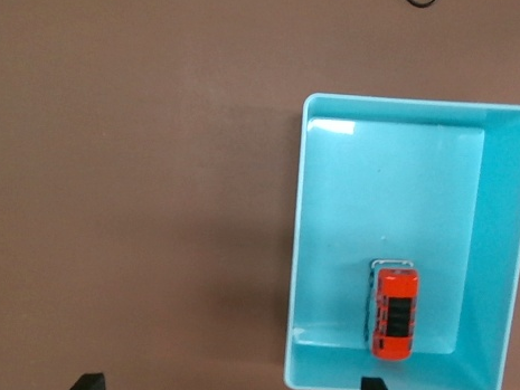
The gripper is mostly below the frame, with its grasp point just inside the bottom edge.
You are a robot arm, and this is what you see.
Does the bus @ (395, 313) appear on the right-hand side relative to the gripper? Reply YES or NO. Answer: YES
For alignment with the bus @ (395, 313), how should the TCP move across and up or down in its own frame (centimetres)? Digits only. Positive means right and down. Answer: [16.7, 7.8]
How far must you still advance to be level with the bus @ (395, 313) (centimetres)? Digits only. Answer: 33.9
